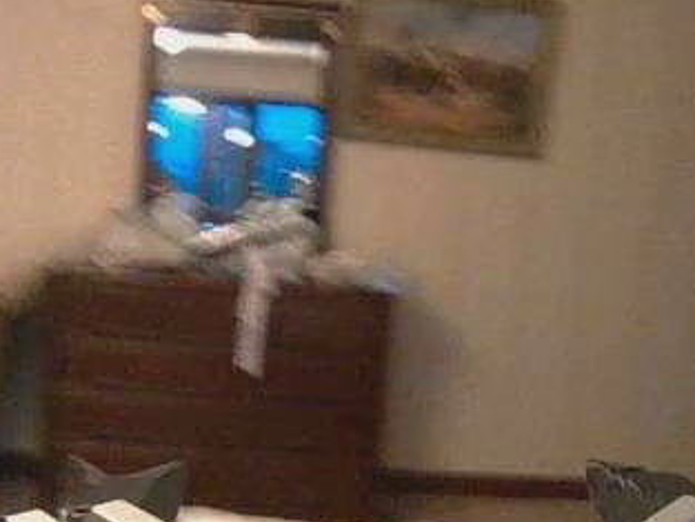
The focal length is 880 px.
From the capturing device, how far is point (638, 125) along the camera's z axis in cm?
356.3

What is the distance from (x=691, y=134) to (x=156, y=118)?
214.8 cm

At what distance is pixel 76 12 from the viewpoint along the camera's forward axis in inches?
130.39

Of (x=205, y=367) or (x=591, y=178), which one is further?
(x=591, y=178)

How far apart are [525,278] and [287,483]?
1.290 meters

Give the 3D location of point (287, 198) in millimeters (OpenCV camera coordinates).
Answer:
(-233, -240, 3409)

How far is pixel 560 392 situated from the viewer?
3.638 meters

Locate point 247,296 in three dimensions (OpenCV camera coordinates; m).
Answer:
(-0.335, 0.120, 2.932)

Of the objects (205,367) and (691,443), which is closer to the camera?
(205,367)

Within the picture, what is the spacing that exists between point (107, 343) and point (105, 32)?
1219 millimetres

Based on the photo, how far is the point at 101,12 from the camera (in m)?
3.321

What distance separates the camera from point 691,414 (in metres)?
3.701

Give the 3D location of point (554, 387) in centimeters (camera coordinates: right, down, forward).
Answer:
(85.8, 52.8, 363.3)

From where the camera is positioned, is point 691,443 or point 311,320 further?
point 691,443

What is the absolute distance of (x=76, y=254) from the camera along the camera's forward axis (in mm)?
3020

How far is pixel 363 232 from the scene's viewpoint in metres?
3.496

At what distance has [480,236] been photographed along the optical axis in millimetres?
3543

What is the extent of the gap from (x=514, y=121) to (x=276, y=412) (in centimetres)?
149.6

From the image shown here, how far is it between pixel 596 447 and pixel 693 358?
56.4cm

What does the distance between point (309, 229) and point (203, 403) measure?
70.3cm

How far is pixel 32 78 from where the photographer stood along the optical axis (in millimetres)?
3318
